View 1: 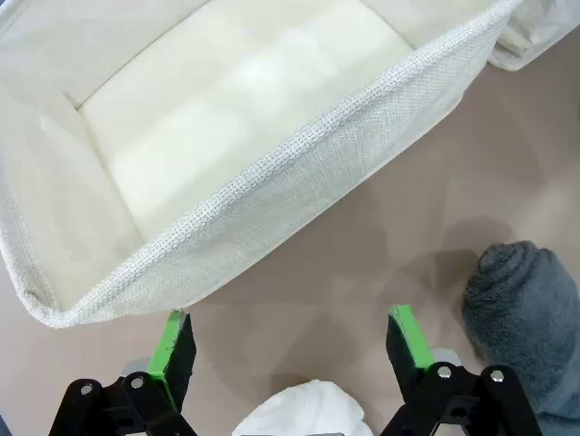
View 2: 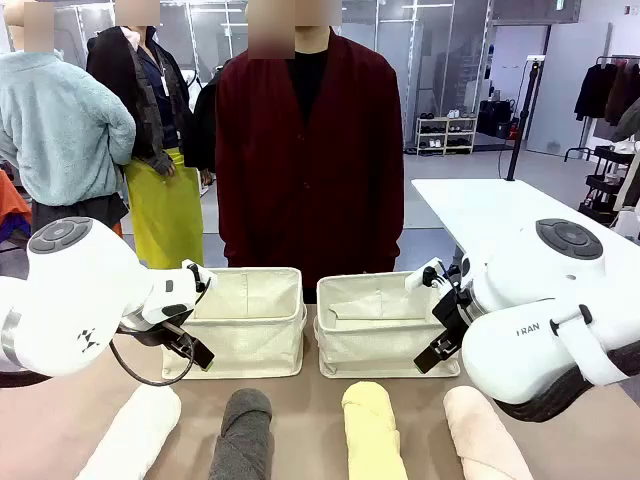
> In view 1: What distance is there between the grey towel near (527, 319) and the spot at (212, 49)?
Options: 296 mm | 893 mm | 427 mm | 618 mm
296 mm
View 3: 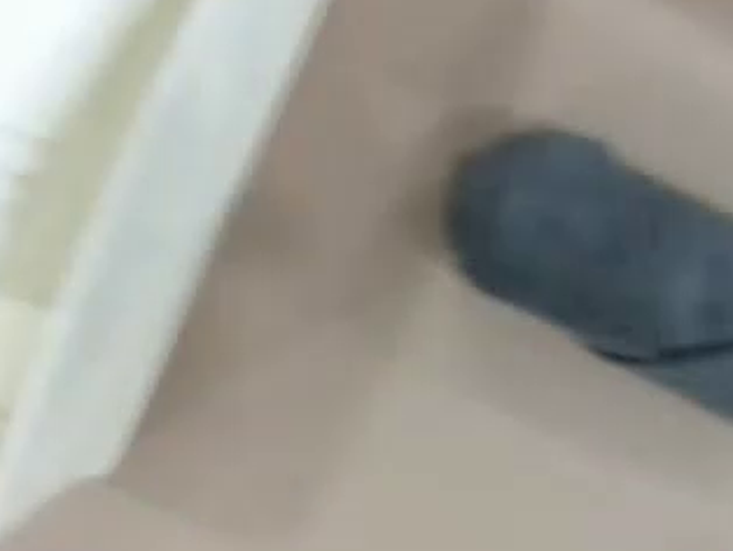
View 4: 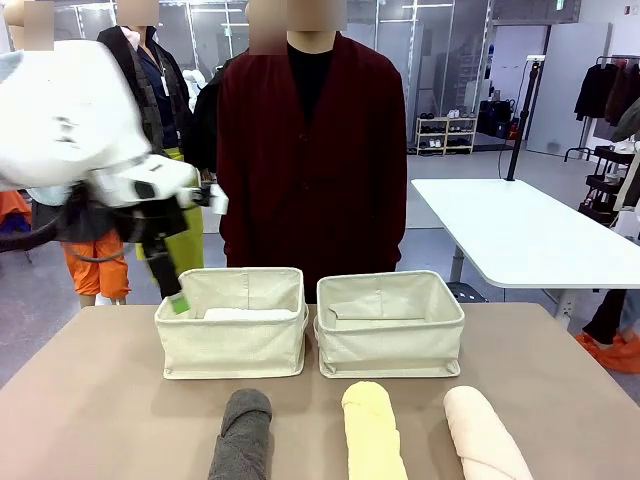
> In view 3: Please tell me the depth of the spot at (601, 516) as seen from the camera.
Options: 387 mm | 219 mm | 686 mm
387 mm
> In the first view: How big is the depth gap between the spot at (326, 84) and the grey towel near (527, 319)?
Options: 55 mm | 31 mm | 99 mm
99 mm
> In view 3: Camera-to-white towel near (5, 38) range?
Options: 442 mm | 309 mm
309 mm
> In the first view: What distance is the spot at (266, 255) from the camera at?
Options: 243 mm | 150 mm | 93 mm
243 mm
